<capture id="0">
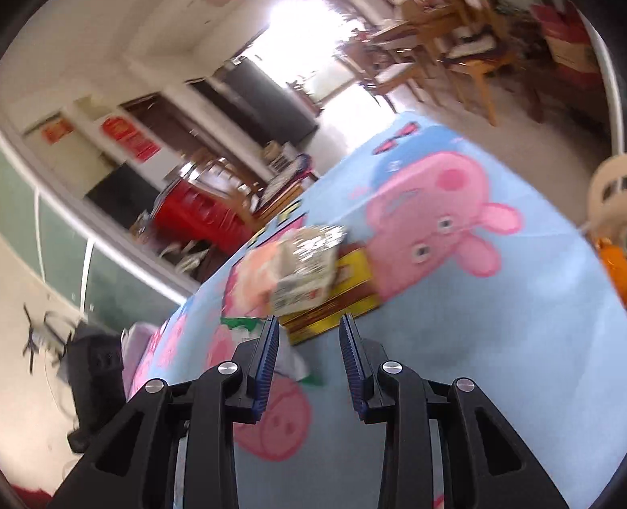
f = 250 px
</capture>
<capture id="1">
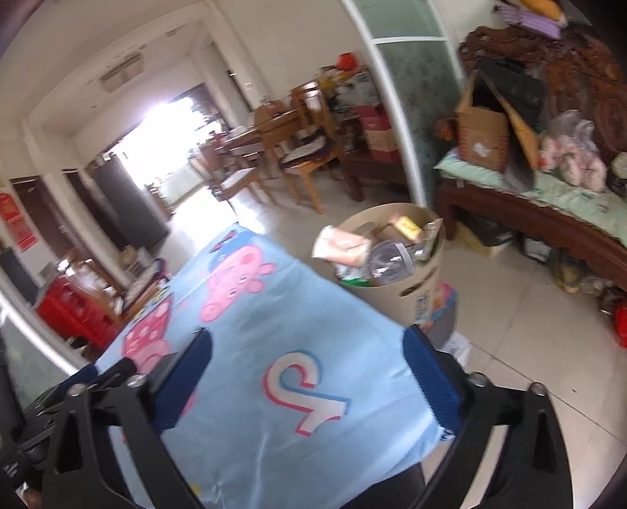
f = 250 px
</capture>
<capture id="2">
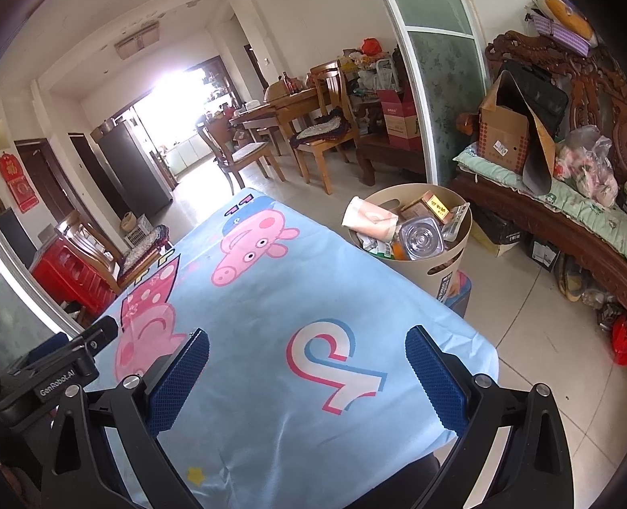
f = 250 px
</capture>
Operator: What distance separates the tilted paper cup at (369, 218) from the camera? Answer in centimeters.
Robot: The depth is 37.9 cm.
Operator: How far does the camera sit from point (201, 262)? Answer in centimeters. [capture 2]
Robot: That's 43.6 cm.
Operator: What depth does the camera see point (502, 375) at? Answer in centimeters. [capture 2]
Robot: Roughly 59.4 cm from the viewpoint.
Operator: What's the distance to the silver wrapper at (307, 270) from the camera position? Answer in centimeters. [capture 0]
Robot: Roughly 22.4 cm from the viewpoint.
